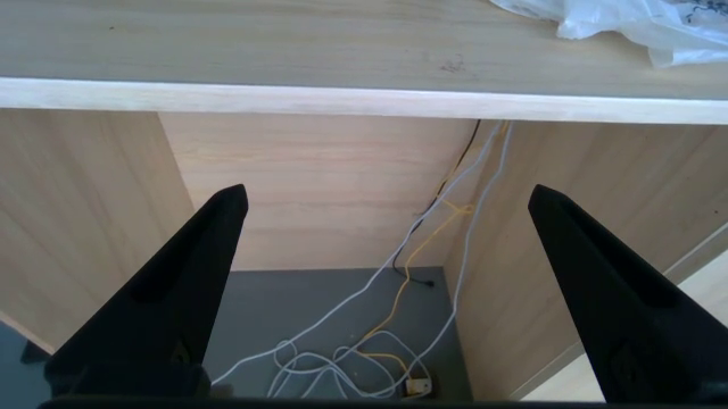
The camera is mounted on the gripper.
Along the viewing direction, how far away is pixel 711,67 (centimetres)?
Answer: 25.9 cm
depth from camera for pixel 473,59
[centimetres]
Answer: 24.2 cm
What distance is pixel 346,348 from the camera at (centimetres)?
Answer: 105.6 cm
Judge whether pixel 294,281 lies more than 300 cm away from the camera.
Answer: no
